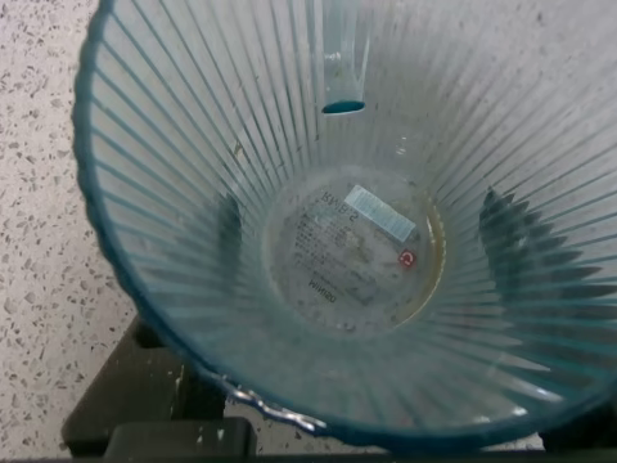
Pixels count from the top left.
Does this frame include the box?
No.

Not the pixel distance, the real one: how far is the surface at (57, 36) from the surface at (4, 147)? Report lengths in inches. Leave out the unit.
2.5

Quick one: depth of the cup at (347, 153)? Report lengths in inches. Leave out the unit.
5.7

